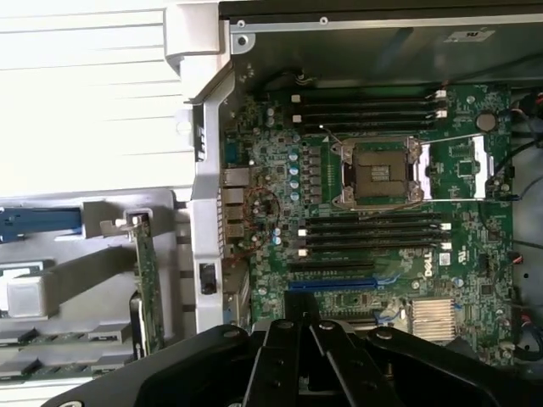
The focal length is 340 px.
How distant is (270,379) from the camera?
0.08m

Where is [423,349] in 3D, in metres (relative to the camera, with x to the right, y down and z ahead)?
(0.044, 0.041, 0.096)

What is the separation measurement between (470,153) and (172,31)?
0.32 meters

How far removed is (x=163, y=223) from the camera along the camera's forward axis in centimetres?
37.1

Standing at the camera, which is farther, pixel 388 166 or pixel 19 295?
pixel 388 166

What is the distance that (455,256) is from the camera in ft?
1.19

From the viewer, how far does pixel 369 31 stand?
211 mm

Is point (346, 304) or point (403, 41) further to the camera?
point (346, 304)

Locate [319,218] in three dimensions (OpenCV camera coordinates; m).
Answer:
(0.052, 0.012, 0.358)

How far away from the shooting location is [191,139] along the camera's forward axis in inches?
8.66

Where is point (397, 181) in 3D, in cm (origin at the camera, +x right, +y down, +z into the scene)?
(13.4, -2.7, 35.4)

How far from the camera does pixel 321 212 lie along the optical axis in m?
0.36

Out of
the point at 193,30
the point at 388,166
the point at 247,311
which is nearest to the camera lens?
the point at 193,30

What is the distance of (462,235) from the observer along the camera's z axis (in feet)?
1.19

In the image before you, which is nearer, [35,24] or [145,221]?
[145,221]

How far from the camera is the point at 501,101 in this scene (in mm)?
356

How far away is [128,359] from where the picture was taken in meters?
0.36

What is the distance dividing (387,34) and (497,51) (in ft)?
0.42

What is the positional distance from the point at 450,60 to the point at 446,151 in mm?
100

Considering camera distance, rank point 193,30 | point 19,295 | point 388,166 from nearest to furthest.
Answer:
point 193,30
point 19,295
point 388,166

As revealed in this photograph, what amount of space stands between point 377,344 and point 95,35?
0.42 m

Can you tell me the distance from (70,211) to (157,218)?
0.276 ft

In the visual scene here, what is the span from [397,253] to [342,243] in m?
0.06
